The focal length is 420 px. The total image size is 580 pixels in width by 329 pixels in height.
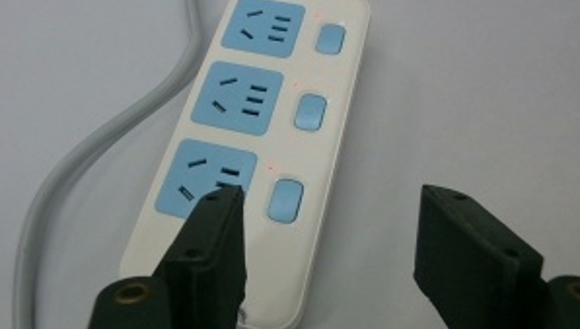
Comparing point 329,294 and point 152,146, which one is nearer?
point 329,294

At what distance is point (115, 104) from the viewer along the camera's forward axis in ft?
0.75

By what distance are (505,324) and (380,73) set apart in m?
0.18

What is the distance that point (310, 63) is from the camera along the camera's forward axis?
19.7cm

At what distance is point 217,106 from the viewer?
18.8cm

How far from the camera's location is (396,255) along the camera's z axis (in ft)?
0.61

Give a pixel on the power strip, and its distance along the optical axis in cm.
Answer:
(261,139), 18.0 cm

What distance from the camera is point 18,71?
240 millimetres

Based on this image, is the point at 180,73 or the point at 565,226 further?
the point at 180,73

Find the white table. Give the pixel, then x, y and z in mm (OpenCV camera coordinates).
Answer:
(565, 80), at (149, -45, 227)

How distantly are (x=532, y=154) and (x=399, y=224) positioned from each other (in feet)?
0.26

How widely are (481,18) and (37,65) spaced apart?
0.26 m

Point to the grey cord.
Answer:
(71,176)

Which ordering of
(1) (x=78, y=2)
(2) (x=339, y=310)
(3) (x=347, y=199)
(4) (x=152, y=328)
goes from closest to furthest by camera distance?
(4) (x=152, y=328), (2) (x=339, y=310), (3) (x=347, y=199), (1) (x=78, y=2)

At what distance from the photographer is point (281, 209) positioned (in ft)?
0.54

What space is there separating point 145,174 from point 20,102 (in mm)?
86

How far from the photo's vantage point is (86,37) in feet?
0.82

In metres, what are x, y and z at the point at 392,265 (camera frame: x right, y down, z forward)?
(0.045, 0.045, 0.184)

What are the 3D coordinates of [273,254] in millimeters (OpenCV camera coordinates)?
(-6, 34, 158)

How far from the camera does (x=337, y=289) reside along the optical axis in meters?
0.18
